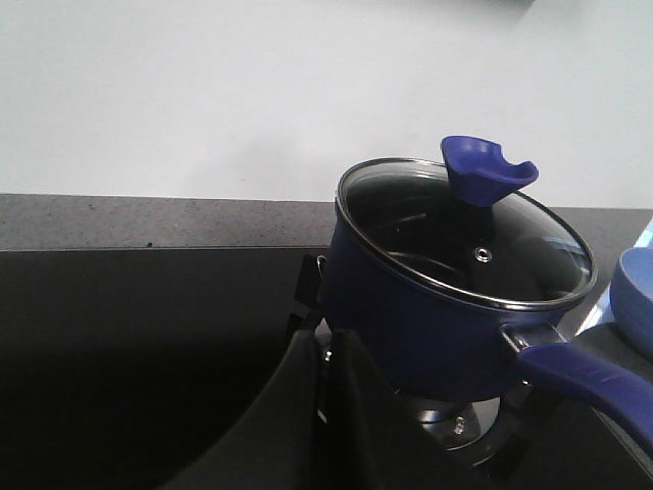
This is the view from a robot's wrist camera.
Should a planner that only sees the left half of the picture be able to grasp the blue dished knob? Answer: no
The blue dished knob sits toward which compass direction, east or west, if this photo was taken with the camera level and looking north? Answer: east
